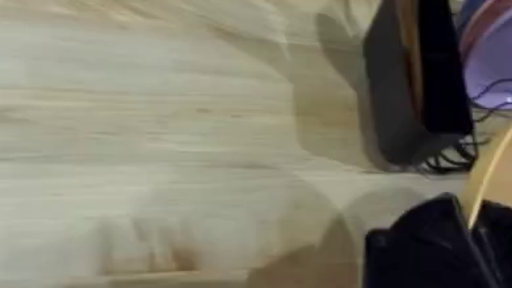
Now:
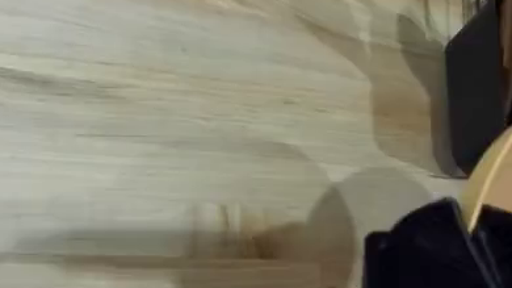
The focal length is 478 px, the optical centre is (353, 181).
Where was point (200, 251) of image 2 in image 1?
[112, 268]
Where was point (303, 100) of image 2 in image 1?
[220, 107]
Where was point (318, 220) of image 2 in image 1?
[242, 226]
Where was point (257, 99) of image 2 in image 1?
[169, 109]
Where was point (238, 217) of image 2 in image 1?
[155, 230]
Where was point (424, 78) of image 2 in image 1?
[350, 74]
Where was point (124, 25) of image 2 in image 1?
[22, 49]
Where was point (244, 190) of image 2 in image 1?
[159, 202]
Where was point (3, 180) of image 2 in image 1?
out of view
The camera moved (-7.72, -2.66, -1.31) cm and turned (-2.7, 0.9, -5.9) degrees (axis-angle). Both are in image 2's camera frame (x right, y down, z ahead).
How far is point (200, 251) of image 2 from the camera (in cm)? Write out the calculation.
Same point in image 1: (112, 268)
Lens distortion: small
Corrected for the turn = (112, 268) rotated by (2.7, -0.9, 5.9) degrees = (98, 220)
Shift in x = 98 − 200 = -102 px
Pixels from centre = 98 − 353 = -255 px
Depth = (focal length × move right − pixels from centre × move ahead) ÷ shift = (478 × (-7.72) − (-255) × (-1.31)) ÷ (-102) = (-3690.16 − 334.05) ÷ (-102) = -4024.21 ÷ (-102) = 39.5 cm
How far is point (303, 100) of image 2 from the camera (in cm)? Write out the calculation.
Same point in image 1: (220, 107)
Lens distortion: small
Corrected for the turn = (220, 107) rotated by (2.7, -0.9, 5.9) degrees = (220, 69)
Shift in x = 220 − 303 = -83 px
Pixels from centre = 220 − 353 = -133 px
Depth = (focal length × move right − pixels from centre × move ahead) ÷ shift = (478 × (-7.72) − (-133) × (-1.31)) ÷ (-83) = (-3690.16 − 174.23) ÷ (-83) = -3864.39 ÷ (-83) = 46.6 cm
